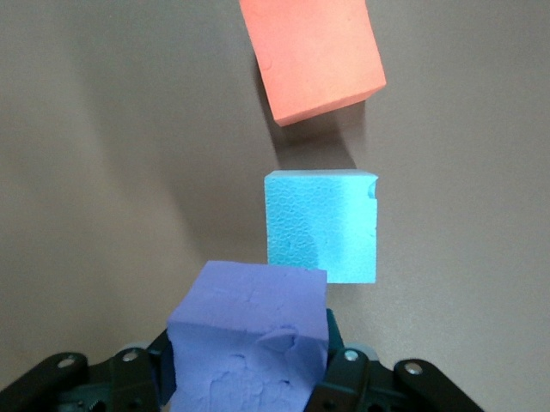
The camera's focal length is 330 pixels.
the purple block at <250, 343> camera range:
12.2 centimetres
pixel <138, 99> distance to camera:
23.3 centimetres
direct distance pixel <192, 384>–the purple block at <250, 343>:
3.0 centimetres
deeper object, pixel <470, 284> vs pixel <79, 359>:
Pixel <470, 284>
